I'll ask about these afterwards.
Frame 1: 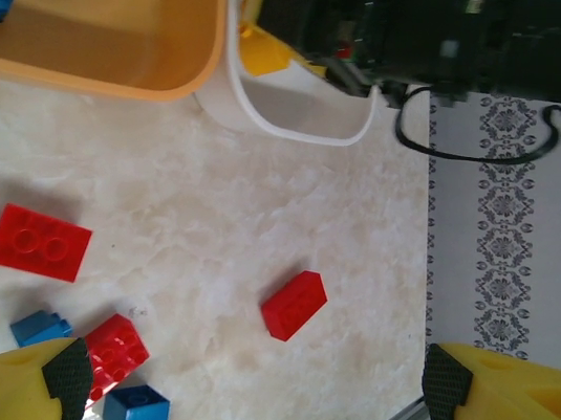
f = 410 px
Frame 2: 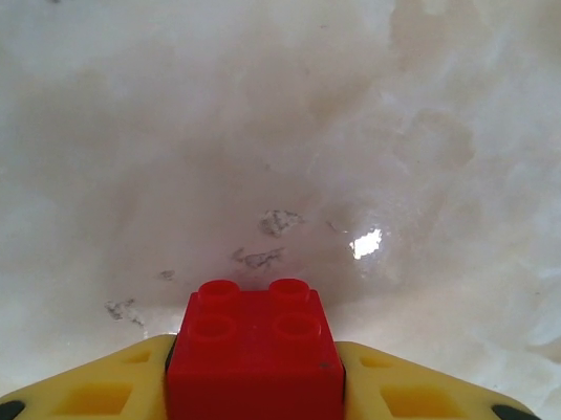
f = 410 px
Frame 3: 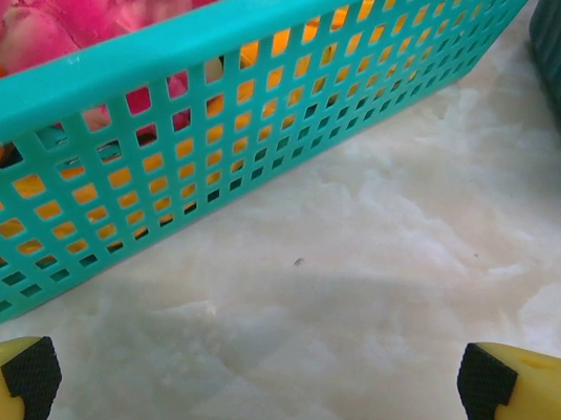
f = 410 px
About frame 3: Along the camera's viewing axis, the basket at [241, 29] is 8.4 cm out.
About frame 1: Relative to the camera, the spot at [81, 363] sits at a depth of 8.7 cm.
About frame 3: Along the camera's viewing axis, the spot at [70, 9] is 13.3 cm out.
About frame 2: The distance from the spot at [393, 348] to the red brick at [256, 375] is 5.5 cm.
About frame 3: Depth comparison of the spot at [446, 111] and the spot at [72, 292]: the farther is the spot at [446, 111].
